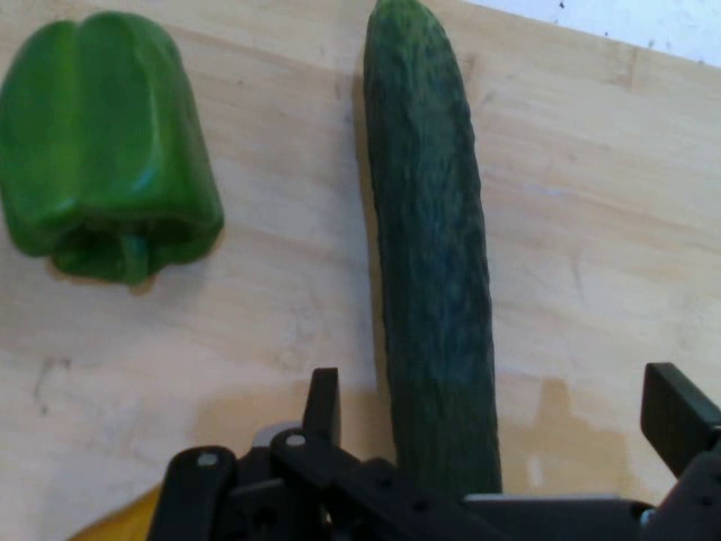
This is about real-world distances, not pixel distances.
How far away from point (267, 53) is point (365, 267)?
0.10 m

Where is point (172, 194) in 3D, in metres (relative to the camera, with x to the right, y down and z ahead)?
(-0.060, -0.024, 0.220)

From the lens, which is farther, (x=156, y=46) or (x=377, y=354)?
(x=377, y=354)

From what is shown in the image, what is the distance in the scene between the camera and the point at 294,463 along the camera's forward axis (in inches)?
4.84

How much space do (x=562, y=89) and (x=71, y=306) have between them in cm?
22.0

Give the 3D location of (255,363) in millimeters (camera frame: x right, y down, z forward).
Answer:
(-42, 37, 267)

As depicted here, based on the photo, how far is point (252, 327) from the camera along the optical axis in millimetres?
270

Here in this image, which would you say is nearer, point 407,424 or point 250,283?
point 407,424

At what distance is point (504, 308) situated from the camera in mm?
270

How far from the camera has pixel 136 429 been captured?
0.26 meters

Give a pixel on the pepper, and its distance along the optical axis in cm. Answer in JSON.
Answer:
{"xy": [100, 147], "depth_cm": 21.8}

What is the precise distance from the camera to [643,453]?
0.26m

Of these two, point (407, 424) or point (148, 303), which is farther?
point (148, 303)

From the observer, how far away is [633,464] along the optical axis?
25.7 centimetres

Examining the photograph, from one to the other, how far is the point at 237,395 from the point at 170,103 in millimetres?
111

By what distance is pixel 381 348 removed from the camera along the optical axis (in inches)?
10.52

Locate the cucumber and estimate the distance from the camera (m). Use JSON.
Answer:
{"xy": [434, 271], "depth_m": 0.228}

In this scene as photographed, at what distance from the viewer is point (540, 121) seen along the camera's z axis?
0.29 meters

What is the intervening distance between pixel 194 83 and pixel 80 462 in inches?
6.27
